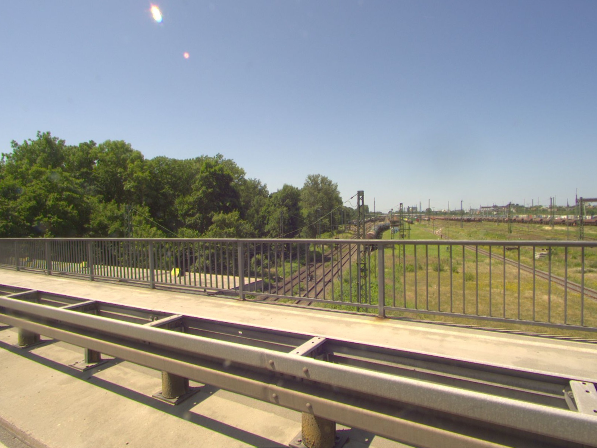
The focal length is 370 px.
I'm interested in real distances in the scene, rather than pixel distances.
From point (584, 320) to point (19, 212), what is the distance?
180 ft

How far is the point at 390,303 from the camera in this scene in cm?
3653

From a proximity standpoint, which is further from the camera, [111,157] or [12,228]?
[111,157]

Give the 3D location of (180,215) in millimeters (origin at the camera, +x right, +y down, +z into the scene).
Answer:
(-22213, -1587, 67651)

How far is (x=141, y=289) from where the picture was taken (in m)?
7.24

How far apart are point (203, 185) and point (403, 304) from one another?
43812 mm

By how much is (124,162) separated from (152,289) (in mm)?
62786

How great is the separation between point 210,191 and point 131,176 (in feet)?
45.0

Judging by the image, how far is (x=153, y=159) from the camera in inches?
2899

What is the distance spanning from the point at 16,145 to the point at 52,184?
66.3 ft

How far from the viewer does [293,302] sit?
143 ft

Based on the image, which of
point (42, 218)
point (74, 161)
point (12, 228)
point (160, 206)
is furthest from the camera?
point (160, 206)

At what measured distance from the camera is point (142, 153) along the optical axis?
219 ft

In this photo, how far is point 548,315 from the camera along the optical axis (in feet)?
115

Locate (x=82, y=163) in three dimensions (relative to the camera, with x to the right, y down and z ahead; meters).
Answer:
(-37.03, -9.96, 61.31)

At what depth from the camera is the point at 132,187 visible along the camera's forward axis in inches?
2362

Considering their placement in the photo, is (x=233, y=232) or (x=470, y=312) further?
(x=233, y=232)

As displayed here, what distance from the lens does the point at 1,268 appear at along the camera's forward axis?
11.9 m

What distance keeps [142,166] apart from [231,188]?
17887mm

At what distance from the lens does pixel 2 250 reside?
1211 centimetres

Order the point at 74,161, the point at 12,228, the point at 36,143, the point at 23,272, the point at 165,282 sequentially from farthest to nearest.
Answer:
1. the point at 74,161
2. the point at 36,143
3. the point at 12,228
4. the point at 23,272
5. the point at 165,282

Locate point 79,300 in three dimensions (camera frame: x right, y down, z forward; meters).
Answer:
(-3.95, 1.33, 6.42)

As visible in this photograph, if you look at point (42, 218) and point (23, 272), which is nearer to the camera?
point (23, 272)
